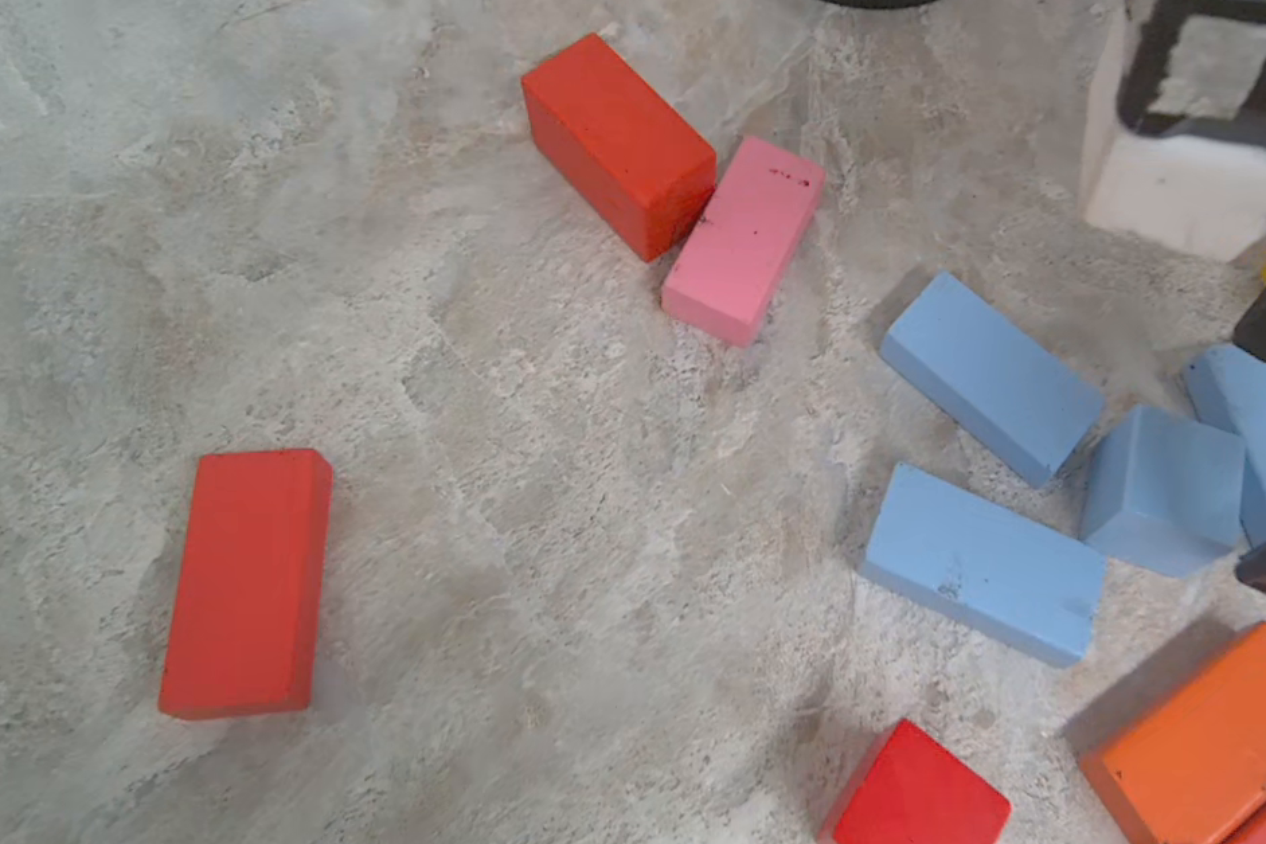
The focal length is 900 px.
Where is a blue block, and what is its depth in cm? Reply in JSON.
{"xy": [997, 382], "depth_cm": 24.7}
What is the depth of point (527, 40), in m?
0.309
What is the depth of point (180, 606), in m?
0.211
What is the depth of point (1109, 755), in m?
0.210
